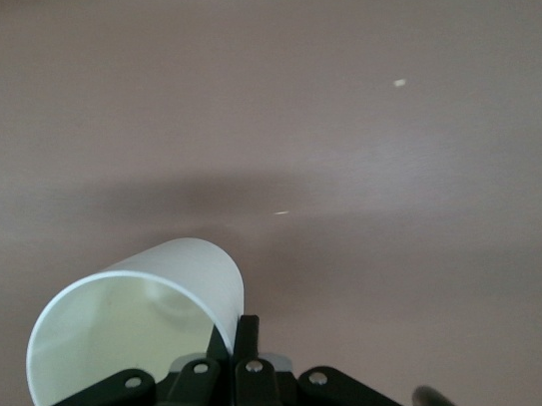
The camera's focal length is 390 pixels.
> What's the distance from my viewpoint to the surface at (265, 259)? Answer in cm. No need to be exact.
29 centimeters
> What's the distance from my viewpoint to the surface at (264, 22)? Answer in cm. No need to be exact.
28 centimeters
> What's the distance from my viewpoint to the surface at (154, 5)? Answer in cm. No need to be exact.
29 centimeters
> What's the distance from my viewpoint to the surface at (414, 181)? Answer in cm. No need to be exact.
28 centimeters
